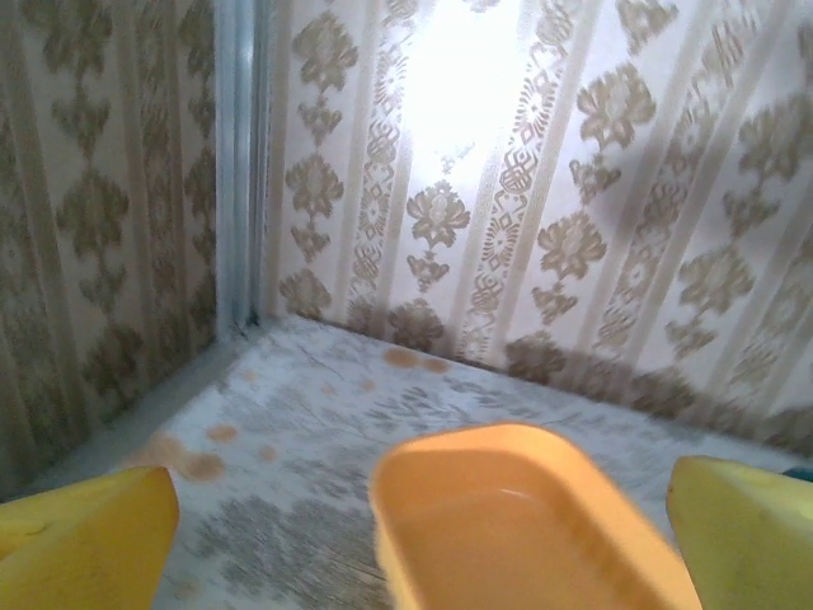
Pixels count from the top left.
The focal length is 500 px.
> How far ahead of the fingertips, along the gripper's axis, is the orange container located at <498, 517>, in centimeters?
19.6cm
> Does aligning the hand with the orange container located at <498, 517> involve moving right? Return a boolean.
True
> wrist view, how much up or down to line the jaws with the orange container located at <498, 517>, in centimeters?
23.5cm down
